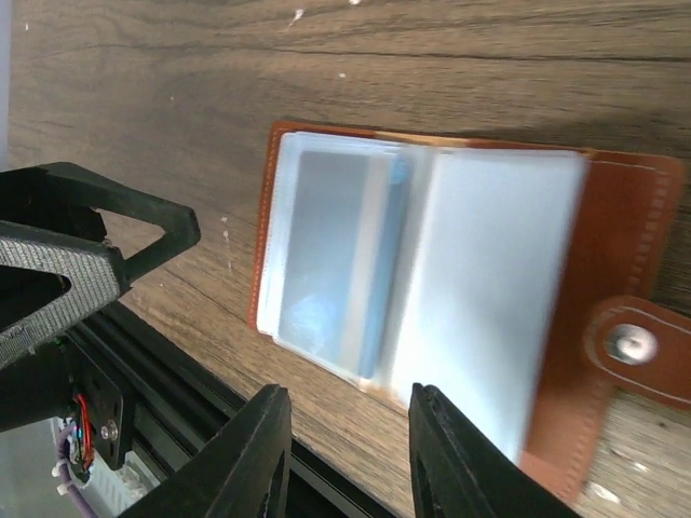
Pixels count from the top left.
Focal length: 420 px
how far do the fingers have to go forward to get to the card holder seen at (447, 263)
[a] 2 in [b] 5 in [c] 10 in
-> [a] 2 in
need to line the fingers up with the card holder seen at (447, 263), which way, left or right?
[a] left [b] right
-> [b] right
